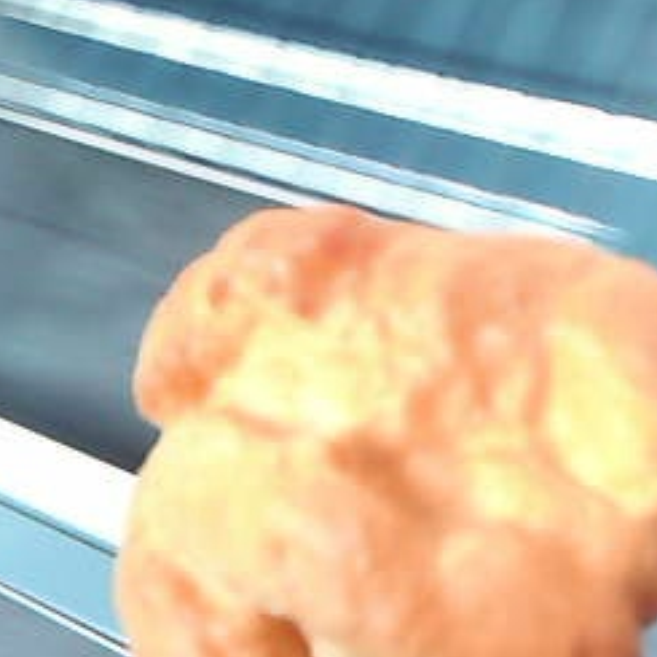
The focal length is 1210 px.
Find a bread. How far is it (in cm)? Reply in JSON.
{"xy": [425, 484], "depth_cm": 9.5}
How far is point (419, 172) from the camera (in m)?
0.352
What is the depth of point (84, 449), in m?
0.370
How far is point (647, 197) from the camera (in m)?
0.314
